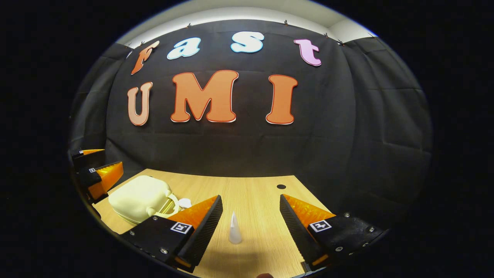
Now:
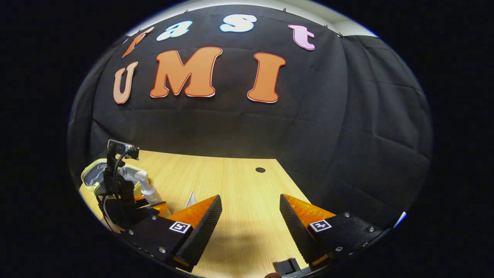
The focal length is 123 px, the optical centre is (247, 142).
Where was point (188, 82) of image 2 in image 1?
[208, 107]
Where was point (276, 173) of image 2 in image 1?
[296, 188]
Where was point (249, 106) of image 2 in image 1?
[268, 129]
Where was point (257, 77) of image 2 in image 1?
[273, 100]
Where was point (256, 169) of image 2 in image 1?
[277, 186]
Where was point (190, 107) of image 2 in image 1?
[212, 131]
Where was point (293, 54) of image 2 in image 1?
[303, 72]
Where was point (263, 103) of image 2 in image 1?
[281, 125]
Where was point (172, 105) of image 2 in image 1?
[194, 130]
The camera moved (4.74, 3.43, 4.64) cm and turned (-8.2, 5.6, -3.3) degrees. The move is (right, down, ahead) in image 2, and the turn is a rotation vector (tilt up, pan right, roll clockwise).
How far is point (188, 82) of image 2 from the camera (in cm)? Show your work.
Match in image 1: (208, 107)
Lens distortion: too large to triangulate
Estimated depth ≈ 48.7 cm
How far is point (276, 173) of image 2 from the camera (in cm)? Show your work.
Match in image 1: (296, 188)
Lens distortion: too large to triangulate
Estimated depth ≈ 62.5 cm
